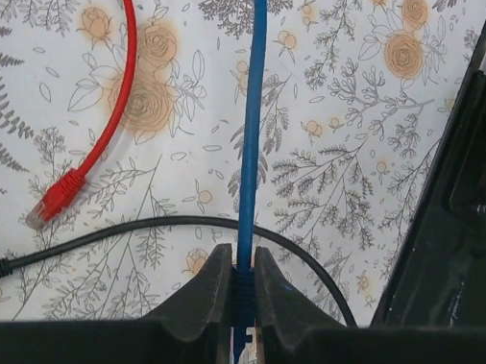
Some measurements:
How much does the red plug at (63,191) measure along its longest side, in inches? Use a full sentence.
The real-world length of the red plug at (63,191) comes to approximately 1.8 inches.
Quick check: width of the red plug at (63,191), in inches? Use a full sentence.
The red plug at (63,191) is approximately 0.6 inches in width.
